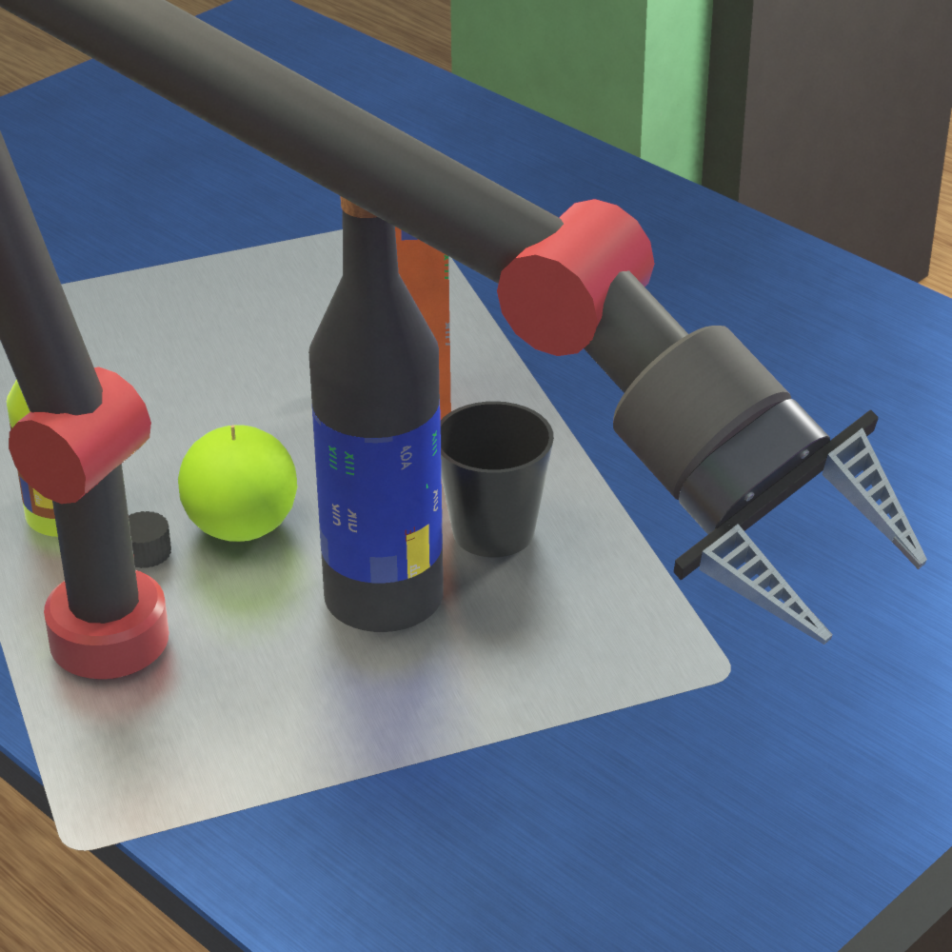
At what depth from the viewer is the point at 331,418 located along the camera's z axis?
1.286 m

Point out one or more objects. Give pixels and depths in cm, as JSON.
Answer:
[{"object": "cup", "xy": [494, 496], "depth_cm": 139.1}]

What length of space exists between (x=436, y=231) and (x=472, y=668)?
354 mm

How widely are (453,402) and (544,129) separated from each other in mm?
407

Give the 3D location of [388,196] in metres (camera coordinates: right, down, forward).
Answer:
(-0.043, -0.137, 1.084)

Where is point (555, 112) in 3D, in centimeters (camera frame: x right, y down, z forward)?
(9.1, -41.5, 252.3)

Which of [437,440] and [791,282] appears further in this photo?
[791,282]

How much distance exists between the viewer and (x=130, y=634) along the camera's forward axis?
132.6 centimetres

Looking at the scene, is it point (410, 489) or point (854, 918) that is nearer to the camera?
point (854, 918)

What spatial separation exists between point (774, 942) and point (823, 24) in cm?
155.4

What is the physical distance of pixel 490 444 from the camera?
1448mm

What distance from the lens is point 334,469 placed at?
51.53 inches

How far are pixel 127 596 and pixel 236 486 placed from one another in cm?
11.3

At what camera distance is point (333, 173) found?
108.8cm

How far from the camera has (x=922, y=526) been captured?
145.5cm

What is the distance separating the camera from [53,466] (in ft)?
4.097

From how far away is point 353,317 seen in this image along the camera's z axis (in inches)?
49.38

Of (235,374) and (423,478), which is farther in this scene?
(235,374)
